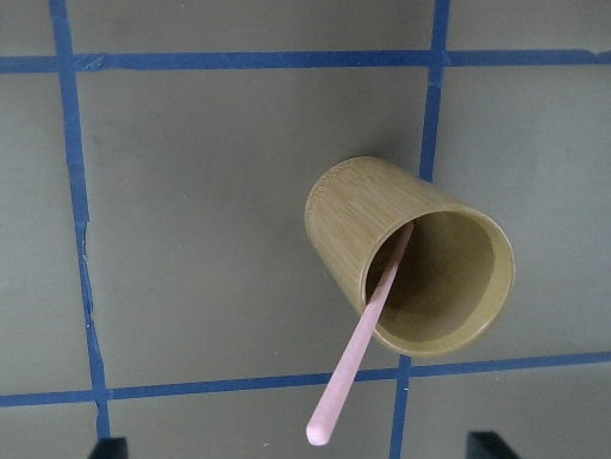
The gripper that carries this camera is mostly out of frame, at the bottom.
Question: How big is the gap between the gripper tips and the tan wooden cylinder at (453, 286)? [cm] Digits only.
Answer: 18.9

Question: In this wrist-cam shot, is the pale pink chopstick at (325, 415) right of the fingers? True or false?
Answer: True.

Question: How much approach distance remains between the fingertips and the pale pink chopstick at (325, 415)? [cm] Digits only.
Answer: 3.6

